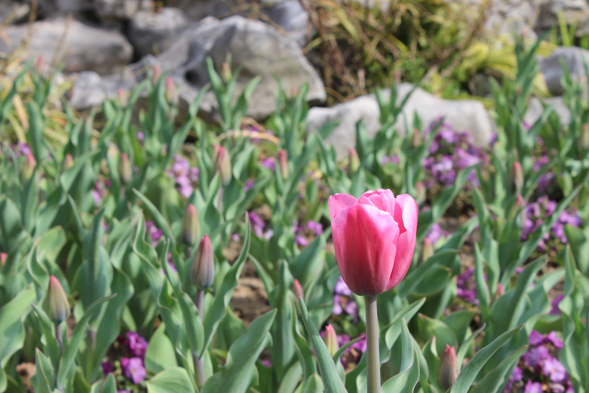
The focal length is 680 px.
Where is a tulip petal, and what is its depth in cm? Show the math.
Pixel: (404, 237)
Opposite edges: (396, 286), (409, 195)
Span in pixels = √((409 - 396)² + (286 - 195)²) = 92 px
True span ≈ 5.6 cm
Depth = focal length · true span / span in pixels = 680 · 5.6 / 92 = 41.4 cm
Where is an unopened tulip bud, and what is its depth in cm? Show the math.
Pixel: (203, 265)
Opposite edges: (201, 289), (205, 234)
Span in pixels = √((205 - 201)² + (289 - 234)²) = 55 px
True span ≈ 5.0 cm
Depth = focal length · true span / span in pixels = 680 · 5.0 / 55 = 61.8 cm
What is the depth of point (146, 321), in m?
0.770
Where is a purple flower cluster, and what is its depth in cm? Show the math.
Pixel: (450, 156)
Opposite edges: (425, 185), (470, 135)
Span in pixels = √((470 - 425)² + (185 - 135)²) = 67 px
True span ≈ 12.6 cm
Depth = focal length · true span / span in pixels = 680 · 12.6 / 67 = 127.9 cm
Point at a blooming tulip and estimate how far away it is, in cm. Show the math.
Pixel: (373, 238)
Opposite edges: (372, 295), (374, 191)
Span in pixels = √((374 - 372)² + (295 - 191)²) = 104 px
True span ≈ 6.2 cm
Depth = focal length · true span / span in pixels = 680 · 6.2 / 104 = 40.5 cm
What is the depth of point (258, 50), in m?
1.663
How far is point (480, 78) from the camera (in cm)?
209.2
